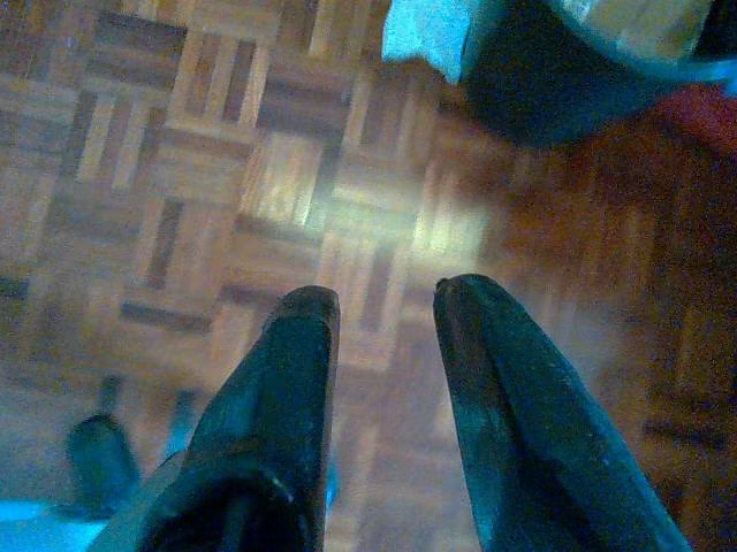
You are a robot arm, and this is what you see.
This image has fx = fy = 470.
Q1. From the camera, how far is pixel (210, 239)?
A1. 666 mm

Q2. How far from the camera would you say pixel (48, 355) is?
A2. 637 mm

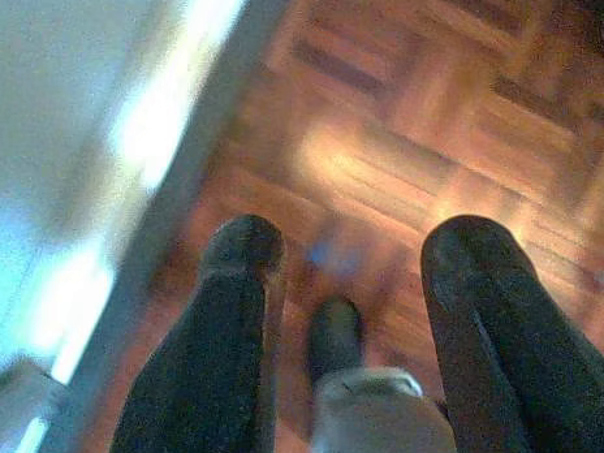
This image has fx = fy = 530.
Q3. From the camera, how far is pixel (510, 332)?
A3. 68 mm

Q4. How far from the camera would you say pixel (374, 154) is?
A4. 618 mm

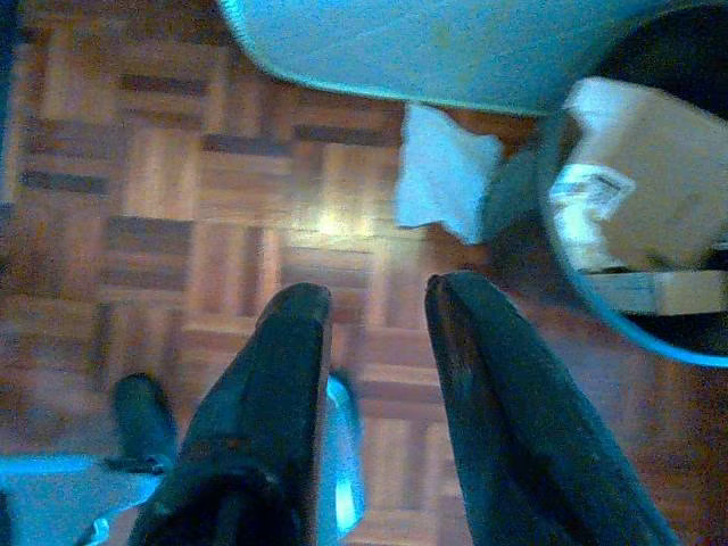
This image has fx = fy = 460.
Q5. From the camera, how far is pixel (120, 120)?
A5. 626 mm

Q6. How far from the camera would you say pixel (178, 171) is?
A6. 630 mm

